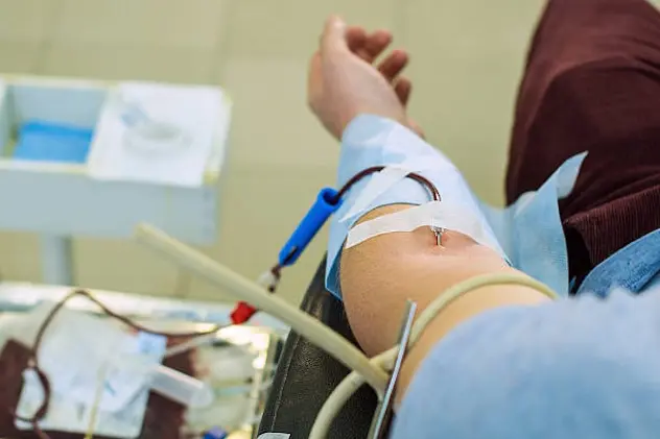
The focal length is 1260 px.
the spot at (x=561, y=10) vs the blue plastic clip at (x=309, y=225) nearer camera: the blue plastic clip at (x=309, y=225)
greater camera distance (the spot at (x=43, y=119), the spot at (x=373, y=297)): the spot at (x=43, y=119)
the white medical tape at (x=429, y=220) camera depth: 79.4 cm
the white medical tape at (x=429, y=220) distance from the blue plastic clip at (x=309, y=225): 9.6 cm
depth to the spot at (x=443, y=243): 78.3 cm
